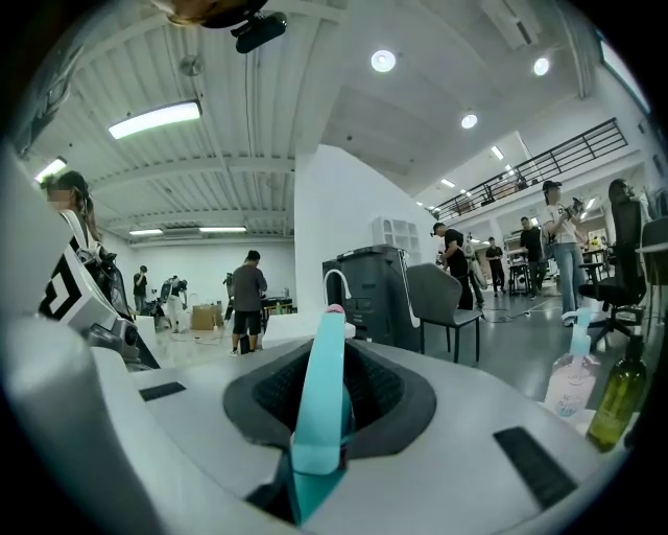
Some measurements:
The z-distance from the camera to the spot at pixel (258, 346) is two hundred seventeen centimetres.
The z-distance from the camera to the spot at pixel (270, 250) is four hundred twenty-eight centimetres.
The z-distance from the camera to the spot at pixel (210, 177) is two hundred three centimetres.
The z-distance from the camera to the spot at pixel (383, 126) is three hundred eighty-four centimetres.
